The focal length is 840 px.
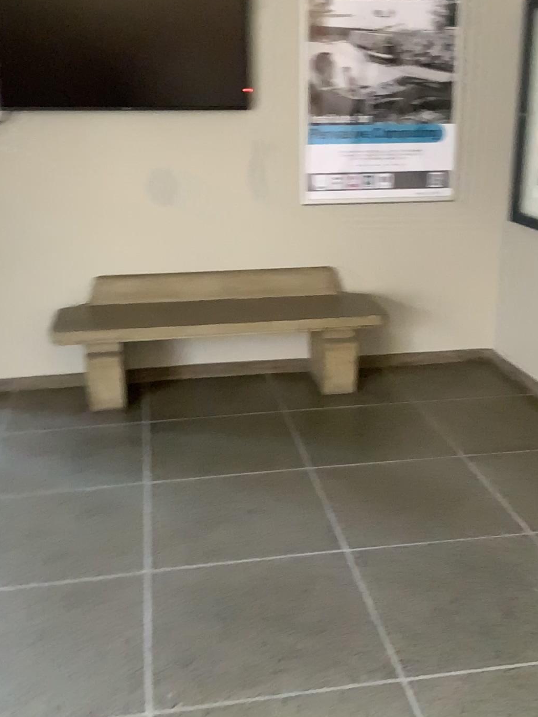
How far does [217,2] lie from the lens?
418cm

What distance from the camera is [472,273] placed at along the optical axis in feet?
16.0

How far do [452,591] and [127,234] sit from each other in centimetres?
268

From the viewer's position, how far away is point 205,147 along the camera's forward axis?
14.6 feet

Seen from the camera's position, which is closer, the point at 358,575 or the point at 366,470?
the point at 358,575

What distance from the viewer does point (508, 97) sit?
4546 mm

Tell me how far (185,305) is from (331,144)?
121 cm

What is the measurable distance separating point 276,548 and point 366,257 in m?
2.24

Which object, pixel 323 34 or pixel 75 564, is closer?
pixel 75 564

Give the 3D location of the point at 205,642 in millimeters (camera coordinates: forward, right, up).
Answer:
(2495, -184, -829)

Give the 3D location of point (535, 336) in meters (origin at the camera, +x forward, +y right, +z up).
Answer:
(4.32, 1.39, 0.11)

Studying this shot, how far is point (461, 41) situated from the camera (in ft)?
14.6

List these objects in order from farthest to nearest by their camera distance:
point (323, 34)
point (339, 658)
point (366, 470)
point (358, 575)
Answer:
point (323, 34), point (366, 470), point (358, 575), point (339, 658)

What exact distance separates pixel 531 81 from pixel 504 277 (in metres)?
1.08

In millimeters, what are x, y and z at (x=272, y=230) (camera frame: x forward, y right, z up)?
(4629, 19, 713)

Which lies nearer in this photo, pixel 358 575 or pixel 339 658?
pixel 339 658

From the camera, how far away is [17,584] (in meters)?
2.82

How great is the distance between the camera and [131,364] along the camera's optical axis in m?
4.62

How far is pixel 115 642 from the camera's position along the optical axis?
2.51m

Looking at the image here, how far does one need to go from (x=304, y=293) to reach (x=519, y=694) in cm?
257

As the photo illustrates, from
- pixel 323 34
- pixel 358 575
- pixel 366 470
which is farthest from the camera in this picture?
pixel 323 34

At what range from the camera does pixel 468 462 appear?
142 inches

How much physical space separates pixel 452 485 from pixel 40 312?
2417mm
